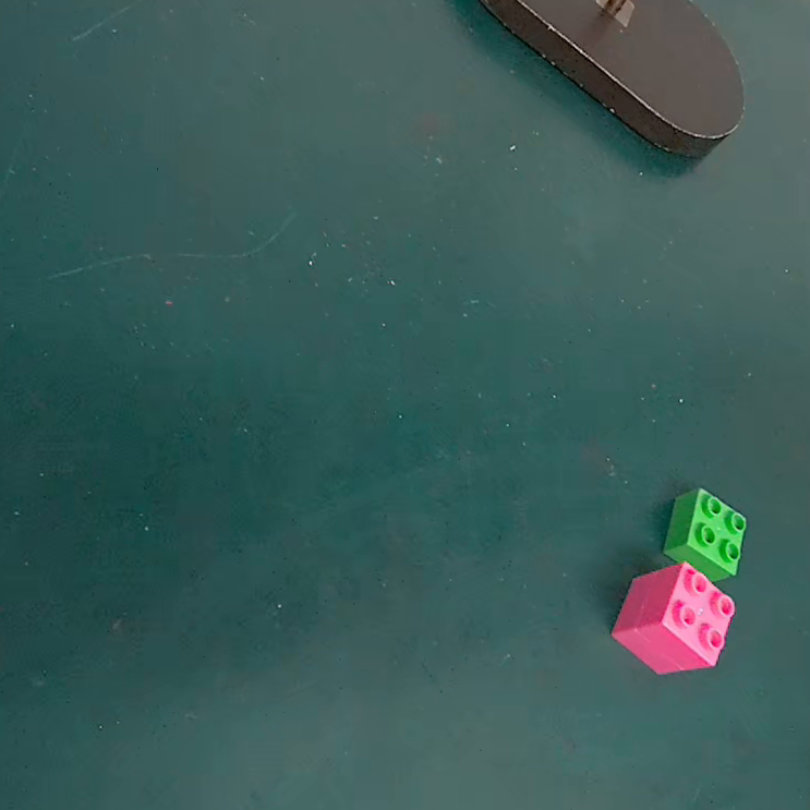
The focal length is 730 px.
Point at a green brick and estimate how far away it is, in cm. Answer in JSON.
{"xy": [705, 531], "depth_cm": 35.7}
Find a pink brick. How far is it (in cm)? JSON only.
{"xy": [675, 617], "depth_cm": 31.0}
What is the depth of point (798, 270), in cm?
48.8
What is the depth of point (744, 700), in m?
0.358
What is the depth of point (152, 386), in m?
0.281
